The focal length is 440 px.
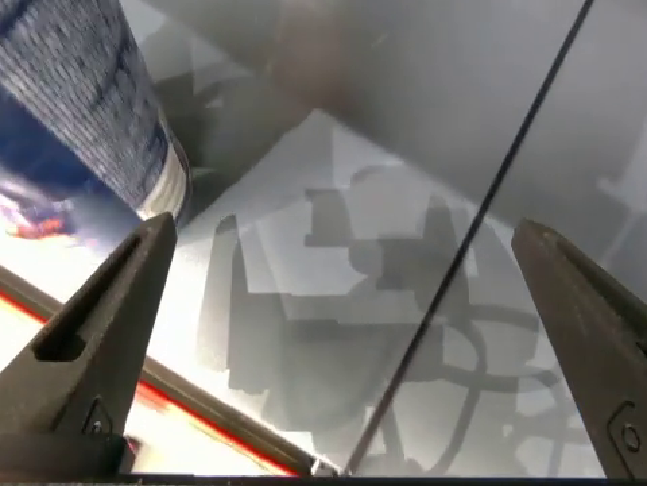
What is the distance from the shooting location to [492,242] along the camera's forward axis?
187mm

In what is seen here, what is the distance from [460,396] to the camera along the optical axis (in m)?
0.169

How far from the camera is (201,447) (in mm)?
158

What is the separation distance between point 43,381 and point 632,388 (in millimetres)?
97

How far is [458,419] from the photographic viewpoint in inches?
6.57

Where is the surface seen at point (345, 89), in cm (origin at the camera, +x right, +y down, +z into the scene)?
(1.0, -6.7, 19.4)

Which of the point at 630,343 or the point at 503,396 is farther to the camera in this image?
the point at 503,396

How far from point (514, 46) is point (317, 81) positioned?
0.321 feet

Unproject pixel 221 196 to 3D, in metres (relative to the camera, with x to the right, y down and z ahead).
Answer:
(-0.040, -0.019, 0.176)

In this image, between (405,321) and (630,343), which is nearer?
(630,343)

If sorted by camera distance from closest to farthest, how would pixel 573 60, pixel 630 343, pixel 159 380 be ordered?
1. pixel 630 343
2. pixel 159 380
3. pixel 573 60

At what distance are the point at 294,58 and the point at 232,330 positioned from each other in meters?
0.119

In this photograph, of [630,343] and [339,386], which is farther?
[339,386]

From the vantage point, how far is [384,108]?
195 millimetres

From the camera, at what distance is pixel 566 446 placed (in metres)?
0.170

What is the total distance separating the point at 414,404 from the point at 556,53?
177 millimetres

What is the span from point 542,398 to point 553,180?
0.093 metres

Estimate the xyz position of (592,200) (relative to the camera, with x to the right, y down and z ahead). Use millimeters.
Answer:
(119, -19, 198)

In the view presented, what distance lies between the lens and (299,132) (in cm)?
18.7

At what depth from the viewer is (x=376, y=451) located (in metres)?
0.161

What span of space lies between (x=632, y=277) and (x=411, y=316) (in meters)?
0.100

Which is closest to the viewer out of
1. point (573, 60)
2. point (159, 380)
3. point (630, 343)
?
point (630, 343)

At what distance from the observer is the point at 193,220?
0.564 feet
